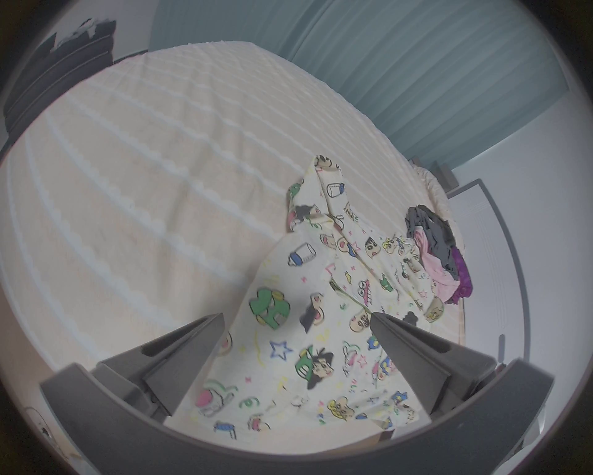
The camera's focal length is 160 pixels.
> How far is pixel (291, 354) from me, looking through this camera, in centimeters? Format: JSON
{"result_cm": 16.6}
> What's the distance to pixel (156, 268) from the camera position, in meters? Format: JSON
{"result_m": 0.135}
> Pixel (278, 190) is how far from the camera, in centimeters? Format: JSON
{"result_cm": 25.3}
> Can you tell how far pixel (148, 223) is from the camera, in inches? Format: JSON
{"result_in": 5.6}
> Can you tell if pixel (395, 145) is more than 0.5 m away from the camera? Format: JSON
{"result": true}
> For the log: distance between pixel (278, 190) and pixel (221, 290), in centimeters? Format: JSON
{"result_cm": 17.1}
